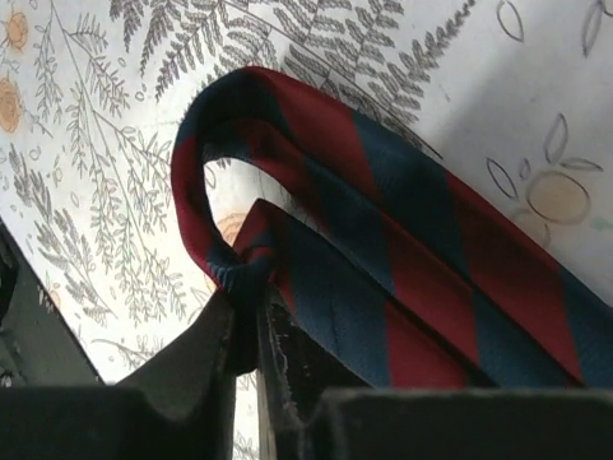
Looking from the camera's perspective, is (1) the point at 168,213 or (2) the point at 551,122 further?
(1) the point at 168,213

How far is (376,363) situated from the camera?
0.15 meters

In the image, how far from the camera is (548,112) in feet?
0.41

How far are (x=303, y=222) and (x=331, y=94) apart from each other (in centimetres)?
3.8

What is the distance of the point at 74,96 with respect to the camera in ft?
0.76

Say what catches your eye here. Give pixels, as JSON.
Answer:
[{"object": "striped tie", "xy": [421, 282]}]

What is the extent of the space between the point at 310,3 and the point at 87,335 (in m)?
0.19

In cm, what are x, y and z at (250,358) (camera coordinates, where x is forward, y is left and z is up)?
(12.5, 1.3, -2.9)

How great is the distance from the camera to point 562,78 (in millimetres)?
124

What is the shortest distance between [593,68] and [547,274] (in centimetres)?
4.5

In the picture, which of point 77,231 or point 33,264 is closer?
point 77,231

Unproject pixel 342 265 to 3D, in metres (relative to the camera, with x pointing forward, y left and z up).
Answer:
(0.155, -0.009, -0.010)

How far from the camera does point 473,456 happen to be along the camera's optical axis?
0.104 feet

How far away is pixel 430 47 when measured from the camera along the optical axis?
139mm

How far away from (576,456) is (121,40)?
213 millimetres

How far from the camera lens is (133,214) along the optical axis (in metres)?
0.22

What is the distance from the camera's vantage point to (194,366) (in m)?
0.08
